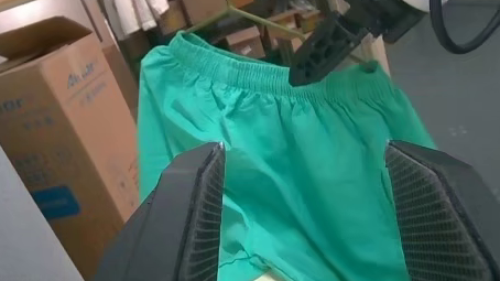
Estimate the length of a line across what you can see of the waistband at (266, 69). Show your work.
True size ≈ 20.3 cm
Opposite edges: (172, 55), (391, 88)
Size in the image = √((391 - 172)² + (88 - 55)²) = 221 px
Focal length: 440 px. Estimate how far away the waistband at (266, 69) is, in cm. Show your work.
Depth = focal length · true size / size in the image = 440 · 20.3 / 221 = 40.4 cm
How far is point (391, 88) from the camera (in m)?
0.376
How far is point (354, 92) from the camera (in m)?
0.377
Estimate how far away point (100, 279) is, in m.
0.063
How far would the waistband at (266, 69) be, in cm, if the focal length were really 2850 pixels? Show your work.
Depth = focal length · true size / size in the image = 2850 · 20.3 / 221 = 261.8 cm
